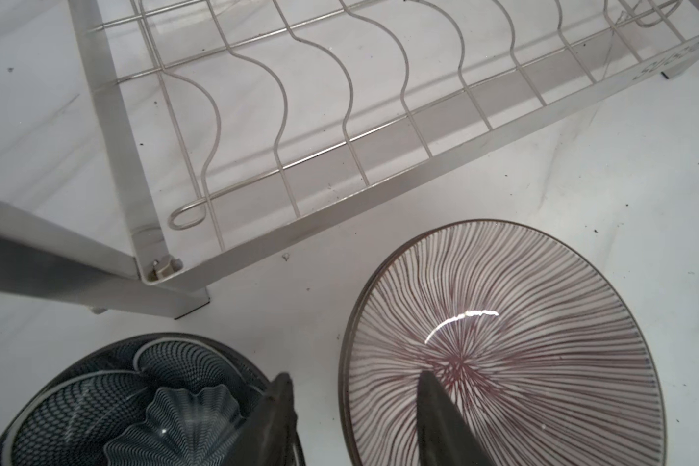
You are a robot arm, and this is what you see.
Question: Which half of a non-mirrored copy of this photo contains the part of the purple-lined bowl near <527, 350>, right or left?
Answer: Right.

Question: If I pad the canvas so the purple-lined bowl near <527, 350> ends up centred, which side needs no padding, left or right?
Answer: Left.

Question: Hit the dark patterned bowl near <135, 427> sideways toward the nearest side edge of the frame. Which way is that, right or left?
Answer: Left.

